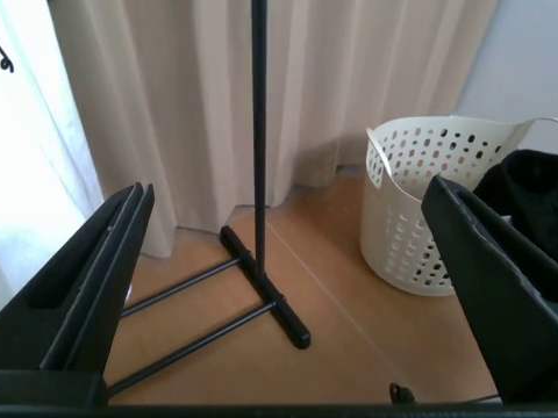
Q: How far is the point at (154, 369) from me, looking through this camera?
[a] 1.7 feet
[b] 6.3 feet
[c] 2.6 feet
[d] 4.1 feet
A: c
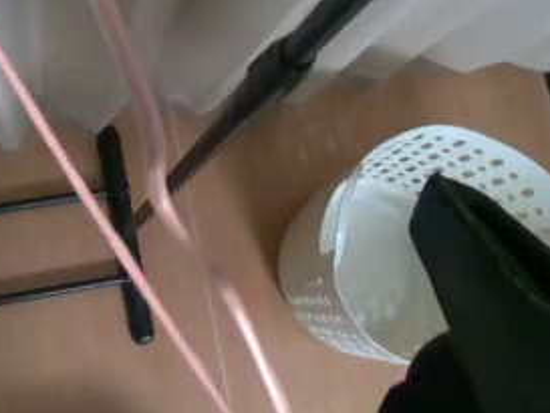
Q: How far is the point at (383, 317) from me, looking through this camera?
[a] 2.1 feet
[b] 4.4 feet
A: b
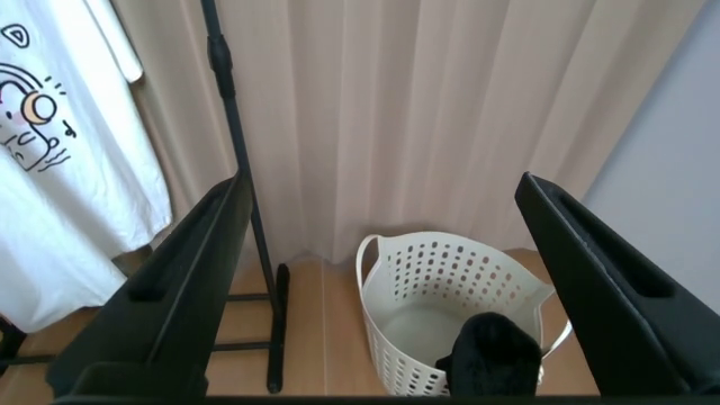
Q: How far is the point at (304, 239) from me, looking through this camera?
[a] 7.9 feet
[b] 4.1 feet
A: b
